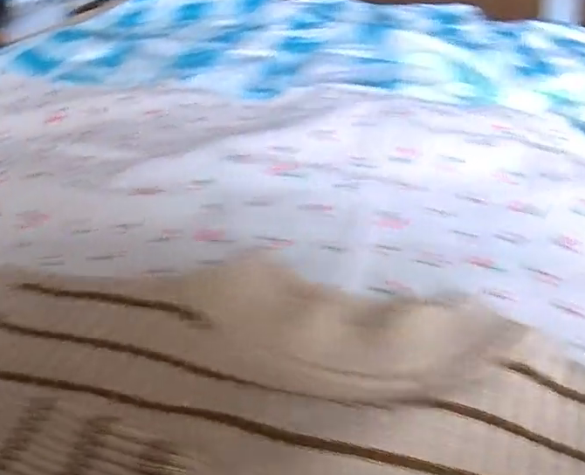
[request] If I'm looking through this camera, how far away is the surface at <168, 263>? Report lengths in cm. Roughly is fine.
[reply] 36 cm
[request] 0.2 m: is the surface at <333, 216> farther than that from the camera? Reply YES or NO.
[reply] YES
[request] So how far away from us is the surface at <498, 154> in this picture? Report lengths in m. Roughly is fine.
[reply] 0.44 m
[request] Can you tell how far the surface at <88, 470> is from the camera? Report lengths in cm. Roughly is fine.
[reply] 21 cm
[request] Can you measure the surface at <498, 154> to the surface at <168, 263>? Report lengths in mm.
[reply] 240 mm
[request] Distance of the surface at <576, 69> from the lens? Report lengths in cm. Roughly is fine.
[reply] 77 cm
